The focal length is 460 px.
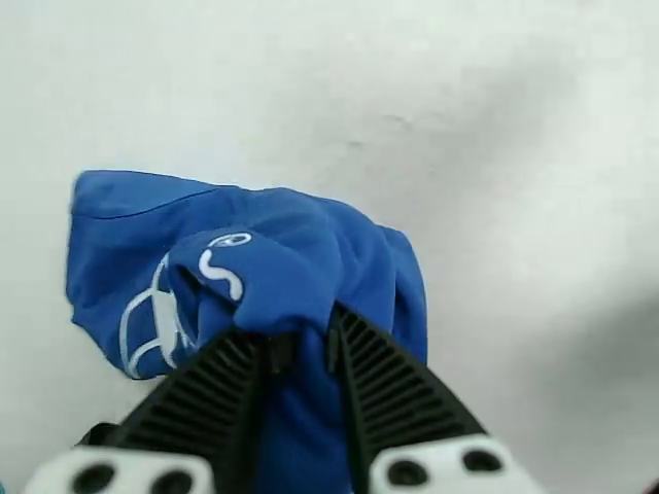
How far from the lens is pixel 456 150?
0.899ft

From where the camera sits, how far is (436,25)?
271mm

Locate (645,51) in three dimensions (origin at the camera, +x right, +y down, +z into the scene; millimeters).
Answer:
(174, -108, 255)

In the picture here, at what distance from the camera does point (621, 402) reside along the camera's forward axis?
0.27 meters

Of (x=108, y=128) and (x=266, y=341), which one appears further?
(x=108, y=128)

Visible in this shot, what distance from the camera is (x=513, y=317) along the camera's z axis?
0.900ft

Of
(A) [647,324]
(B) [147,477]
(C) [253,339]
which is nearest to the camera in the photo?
(B) [147,477]

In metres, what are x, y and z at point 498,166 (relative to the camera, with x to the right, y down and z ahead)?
(0.099, -0.047, 0.271)

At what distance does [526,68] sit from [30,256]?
1.107 ft

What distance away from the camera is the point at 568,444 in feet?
0.90

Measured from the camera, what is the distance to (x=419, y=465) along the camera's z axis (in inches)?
2.92

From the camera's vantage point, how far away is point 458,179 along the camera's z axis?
275 millimetres

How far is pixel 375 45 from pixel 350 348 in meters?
0.22

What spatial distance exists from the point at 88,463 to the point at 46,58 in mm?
322

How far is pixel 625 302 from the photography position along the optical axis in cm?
26.5

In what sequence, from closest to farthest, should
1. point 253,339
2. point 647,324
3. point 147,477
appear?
point 147,477 → point 253,339 → point 647,324

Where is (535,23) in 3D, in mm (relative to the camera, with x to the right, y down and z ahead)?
(117, -126, 263)

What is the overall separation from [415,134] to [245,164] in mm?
106

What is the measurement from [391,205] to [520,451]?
6.49 inches

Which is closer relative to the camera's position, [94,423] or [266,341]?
[266,341]

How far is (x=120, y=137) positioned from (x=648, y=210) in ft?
1.05

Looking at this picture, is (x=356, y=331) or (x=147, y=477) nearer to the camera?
(x=147, y=477)

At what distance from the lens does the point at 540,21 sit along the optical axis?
0.26 meters
